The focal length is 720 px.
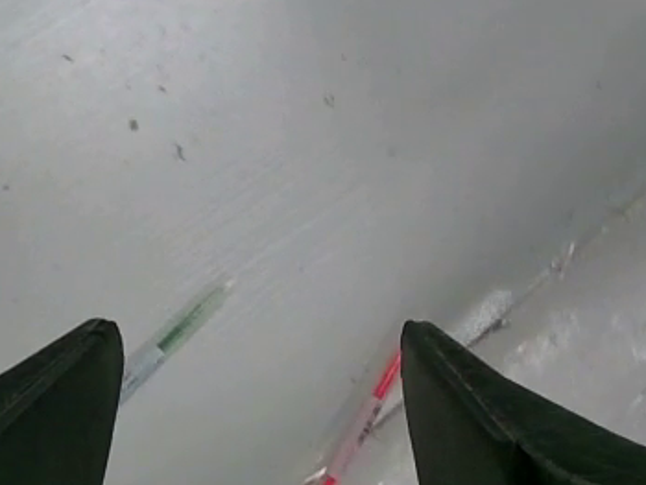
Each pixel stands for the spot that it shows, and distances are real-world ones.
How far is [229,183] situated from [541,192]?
7.48 inches

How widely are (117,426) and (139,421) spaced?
0.011 m

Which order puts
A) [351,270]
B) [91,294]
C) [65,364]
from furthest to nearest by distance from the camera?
[351,270] > [91,294] > [65,364]

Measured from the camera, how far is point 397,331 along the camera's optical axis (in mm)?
405

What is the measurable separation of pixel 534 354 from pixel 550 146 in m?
0.126

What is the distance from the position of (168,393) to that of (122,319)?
44mm

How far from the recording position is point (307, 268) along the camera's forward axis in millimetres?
392

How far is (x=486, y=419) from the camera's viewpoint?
0.300 ft

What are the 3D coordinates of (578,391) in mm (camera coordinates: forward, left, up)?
(436, -152, -89)

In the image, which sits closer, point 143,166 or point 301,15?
point 143,166

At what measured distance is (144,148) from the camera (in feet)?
1.212

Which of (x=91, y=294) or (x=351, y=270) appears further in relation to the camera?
(x=351, y=270)

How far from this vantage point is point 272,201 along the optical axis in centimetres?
38.8

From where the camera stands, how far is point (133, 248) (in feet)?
1.193

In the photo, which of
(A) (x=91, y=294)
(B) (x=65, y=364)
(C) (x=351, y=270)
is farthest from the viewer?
(C) (x=351, y=270)

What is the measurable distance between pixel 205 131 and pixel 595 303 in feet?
0.834

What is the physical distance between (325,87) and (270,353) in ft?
0.489

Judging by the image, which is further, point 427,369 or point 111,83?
point 111,83

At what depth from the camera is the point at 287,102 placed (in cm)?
39.5

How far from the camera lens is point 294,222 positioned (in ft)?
1.284

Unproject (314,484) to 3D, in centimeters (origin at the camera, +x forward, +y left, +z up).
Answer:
(38.3, 0.5, -12.9)

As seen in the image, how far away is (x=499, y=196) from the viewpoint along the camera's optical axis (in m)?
0.432

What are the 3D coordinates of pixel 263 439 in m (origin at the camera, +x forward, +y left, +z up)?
(0.376, 0.032, -0.104)
